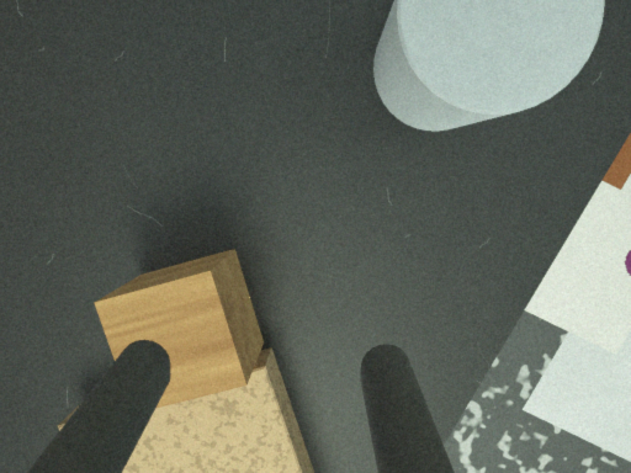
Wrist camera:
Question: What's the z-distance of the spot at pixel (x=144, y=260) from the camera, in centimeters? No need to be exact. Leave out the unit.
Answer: 23

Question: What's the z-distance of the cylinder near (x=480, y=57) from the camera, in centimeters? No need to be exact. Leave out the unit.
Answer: 13

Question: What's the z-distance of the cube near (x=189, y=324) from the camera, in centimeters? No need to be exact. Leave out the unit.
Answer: 19

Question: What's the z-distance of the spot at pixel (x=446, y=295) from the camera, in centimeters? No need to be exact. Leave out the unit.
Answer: 23

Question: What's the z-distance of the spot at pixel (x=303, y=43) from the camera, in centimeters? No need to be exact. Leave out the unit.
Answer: 21

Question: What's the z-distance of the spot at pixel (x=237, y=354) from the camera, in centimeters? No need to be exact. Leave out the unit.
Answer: 19

